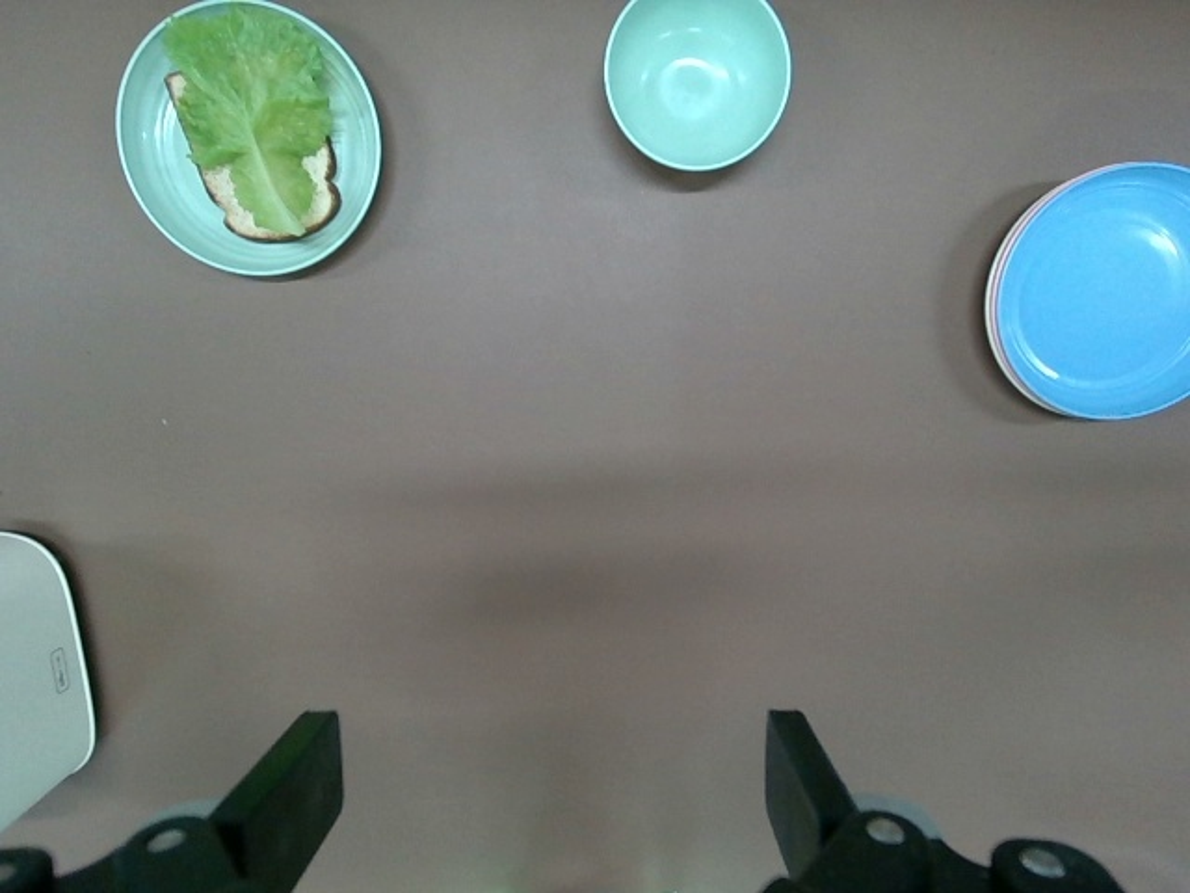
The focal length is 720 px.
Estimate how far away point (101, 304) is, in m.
0.59
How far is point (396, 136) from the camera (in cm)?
56.5
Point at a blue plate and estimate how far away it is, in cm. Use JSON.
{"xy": [1092, 296], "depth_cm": 58.6}
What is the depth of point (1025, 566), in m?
0.64
